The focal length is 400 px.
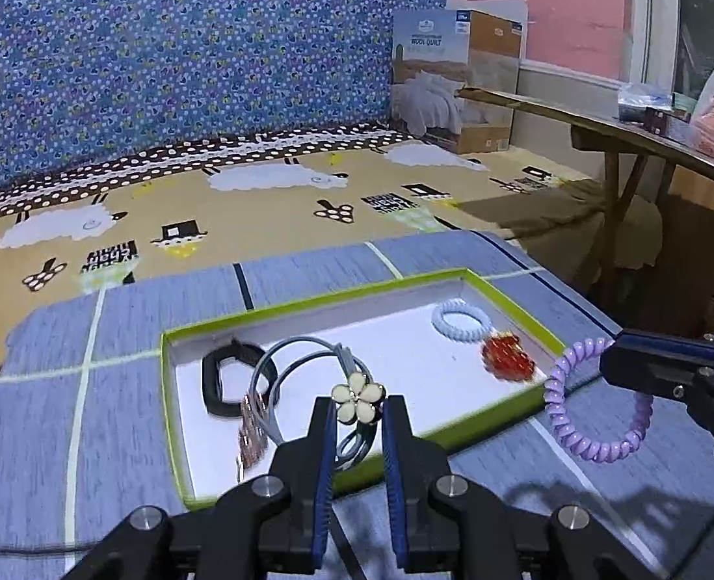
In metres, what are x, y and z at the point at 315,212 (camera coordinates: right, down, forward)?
(-0.079, -0.148, 0.758)

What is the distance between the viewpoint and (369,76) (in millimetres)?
1411

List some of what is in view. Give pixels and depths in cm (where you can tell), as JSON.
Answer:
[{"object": "cream flower", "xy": [357, 401], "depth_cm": 11.9}, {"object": "wooden table", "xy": [688, 157]}, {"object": "green-rimmed white tray", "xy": [428, 389], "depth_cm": 28.3}, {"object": "purple tie", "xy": [591, 447]}]

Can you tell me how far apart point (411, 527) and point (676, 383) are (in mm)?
117

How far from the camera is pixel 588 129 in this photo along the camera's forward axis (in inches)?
17.63

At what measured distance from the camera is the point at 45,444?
0.20 metres

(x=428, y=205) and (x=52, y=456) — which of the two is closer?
(x=52, y=456)

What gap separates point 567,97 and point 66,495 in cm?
159.2

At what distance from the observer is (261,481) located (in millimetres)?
78

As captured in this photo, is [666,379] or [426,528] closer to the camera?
[426,528]

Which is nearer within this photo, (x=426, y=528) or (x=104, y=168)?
(x=426, y=528)

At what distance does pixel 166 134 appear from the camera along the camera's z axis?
1167 millimetres

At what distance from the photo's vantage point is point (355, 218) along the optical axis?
0.74 m

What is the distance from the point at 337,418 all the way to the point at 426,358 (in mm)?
202

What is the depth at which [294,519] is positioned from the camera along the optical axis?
2.80 inches

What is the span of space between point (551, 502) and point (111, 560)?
0.769 feet

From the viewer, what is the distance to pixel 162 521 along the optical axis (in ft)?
0.21

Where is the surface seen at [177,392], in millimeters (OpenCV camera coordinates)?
(-130, 73, 262)
